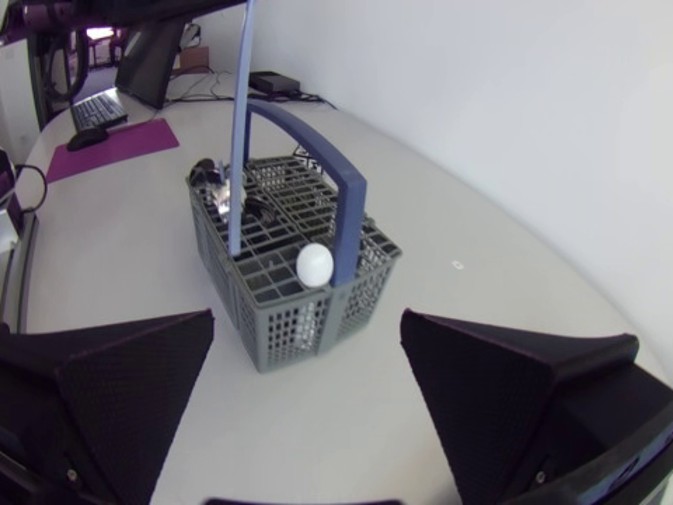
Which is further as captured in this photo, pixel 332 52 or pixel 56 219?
pixel 332 52

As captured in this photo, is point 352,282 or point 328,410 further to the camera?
point 328,410

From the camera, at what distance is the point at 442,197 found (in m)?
0.642

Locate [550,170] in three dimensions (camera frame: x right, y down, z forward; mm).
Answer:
(449, -162, 540)

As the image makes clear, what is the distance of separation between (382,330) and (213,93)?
1068mm

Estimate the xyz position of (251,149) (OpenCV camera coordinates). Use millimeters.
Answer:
(-191, -234, 679)

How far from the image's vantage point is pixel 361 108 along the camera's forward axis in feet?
3.037

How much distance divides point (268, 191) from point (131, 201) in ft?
1.053

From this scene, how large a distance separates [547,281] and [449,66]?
52.6 cm

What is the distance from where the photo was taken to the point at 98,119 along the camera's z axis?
2.330ft

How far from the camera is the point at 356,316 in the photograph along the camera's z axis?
324mm

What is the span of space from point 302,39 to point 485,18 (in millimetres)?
758

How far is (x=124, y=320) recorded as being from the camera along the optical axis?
310 millimetres

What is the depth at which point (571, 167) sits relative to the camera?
49.7cm

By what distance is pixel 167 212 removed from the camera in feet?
1.537

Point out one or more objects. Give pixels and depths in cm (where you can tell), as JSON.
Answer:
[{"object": "basket", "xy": [295, 281], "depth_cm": 24.7}, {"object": "blue handle", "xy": [345, 177], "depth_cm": 19.7}, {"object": "utensil", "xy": [239, 140]}]

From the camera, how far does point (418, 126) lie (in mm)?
785

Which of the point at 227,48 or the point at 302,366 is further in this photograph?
the point at 227,48
